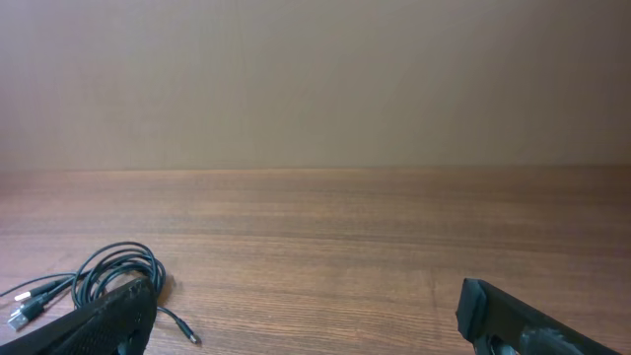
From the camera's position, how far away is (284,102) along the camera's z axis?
1.924 feet

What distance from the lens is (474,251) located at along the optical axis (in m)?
0.38

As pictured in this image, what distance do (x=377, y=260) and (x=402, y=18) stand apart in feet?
1.21

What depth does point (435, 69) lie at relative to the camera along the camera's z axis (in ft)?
1.71

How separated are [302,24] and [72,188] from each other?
558 millimetres

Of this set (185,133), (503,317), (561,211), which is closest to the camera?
(503,317)

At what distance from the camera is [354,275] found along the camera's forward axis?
0.36 m

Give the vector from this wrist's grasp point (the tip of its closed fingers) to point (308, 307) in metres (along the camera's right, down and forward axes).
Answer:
(-0.004, 0.098, 0.229)

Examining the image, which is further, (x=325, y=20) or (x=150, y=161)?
(x=150, y=161)

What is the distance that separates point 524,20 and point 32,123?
38.06 inches

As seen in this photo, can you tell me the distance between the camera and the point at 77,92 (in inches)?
25.37

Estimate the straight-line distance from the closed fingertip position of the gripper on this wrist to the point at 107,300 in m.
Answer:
0.05

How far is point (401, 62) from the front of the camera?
1.722 ft

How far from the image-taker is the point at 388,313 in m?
0.31

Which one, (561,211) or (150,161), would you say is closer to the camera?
(561,211)

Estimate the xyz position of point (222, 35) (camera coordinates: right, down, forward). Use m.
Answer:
(-0.156, -0.243, 0.550)

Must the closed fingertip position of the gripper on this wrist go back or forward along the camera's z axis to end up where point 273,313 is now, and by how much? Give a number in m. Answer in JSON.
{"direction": "forward", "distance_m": 0.226}

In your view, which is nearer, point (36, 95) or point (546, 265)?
point (546, 265)

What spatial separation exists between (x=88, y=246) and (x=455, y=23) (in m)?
0.64

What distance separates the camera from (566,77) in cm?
49.7

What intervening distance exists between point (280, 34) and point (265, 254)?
36.1 centimetres

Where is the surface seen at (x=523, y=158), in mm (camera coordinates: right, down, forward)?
(376, -33, 567)

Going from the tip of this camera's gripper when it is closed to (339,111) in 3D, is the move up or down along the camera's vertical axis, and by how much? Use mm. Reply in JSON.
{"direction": "up", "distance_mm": 152}

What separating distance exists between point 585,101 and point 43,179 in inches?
41.71

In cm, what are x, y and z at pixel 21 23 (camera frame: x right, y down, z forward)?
(-54.6, -28.8, 59.6)

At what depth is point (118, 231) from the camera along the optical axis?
0.48 m

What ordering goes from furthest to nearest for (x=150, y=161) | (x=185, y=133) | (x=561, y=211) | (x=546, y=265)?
(x=150, y=161) > (x=185, y=133) > (x=561, y=211) > (x=546, y=265)
